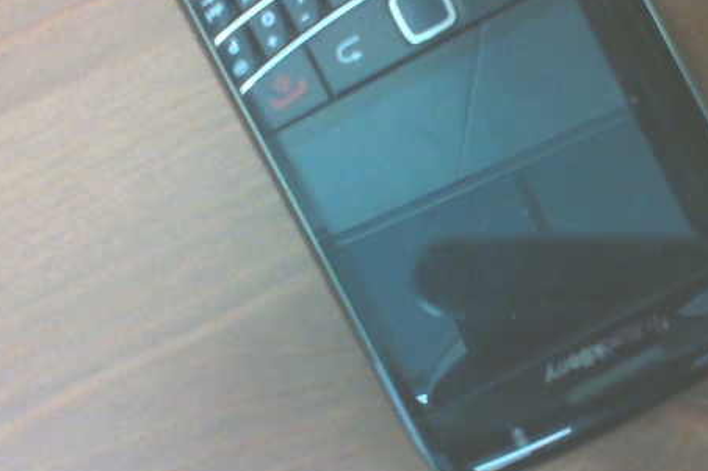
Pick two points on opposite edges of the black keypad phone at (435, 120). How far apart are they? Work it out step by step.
True span ≈ 5.8 cm
Edges: (286, 197), (653, 9)
Span in the image = √((653 - 286)² + (197 - 9)²) = 412 px
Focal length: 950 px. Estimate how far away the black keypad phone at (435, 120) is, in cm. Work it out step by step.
Distance from the camera = focal length · true span / span in the image = 950 · 5.8 / 412 = 13.4 cm
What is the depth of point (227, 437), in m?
0.144
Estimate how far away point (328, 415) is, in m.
0.144
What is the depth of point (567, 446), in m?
0.135
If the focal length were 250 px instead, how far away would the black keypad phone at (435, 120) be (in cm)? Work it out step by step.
Distance from the camera = focal length · true span / span in the image = 250 · 5.8 / 412 = 3.5 cm
